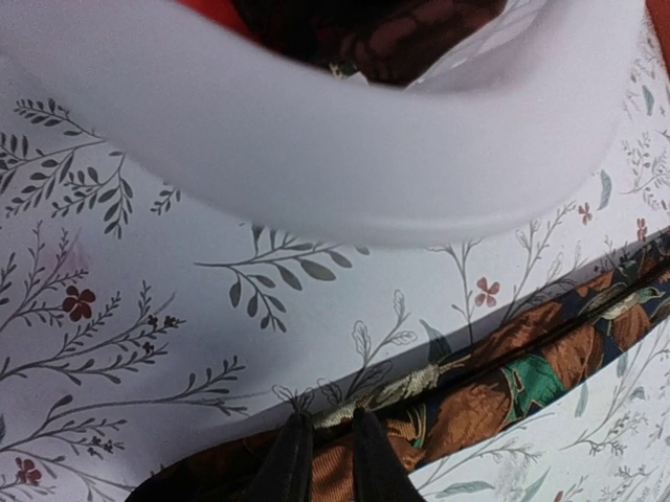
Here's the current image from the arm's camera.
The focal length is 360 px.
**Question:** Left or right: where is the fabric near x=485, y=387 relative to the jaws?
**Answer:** Right.

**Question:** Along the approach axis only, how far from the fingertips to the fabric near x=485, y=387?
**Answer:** About 28 mm.

